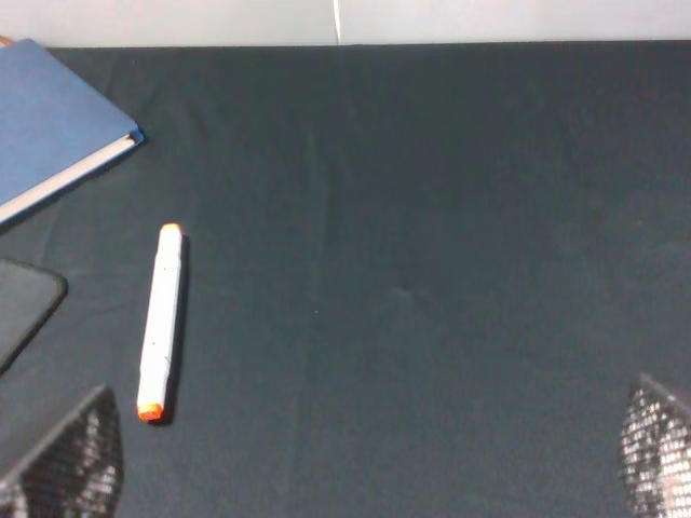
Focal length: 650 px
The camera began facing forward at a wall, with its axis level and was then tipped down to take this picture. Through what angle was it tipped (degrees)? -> 49
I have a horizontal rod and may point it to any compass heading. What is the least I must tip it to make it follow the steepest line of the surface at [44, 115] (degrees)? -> 2
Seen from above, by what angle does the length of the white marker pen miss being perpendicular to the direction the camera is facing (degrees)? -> 86
